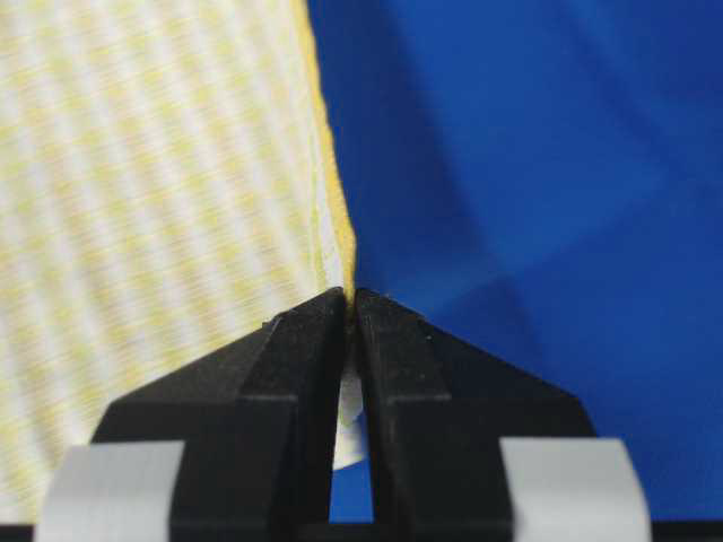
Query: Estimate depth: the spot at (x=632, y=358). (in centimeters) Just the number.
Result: 21.3
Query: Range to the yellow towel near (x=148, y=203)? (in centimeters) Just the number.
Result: 22.3
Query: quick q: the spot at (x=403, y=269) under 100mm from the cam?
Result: No.
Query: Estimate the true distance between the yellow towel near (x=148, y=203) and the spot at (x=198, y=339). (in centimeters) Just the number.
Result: 4.6
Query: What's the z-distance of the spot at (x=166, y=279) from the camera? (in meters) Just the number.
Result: 0.215
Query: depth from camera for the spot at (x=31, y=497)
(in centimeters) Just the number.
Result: 20.3
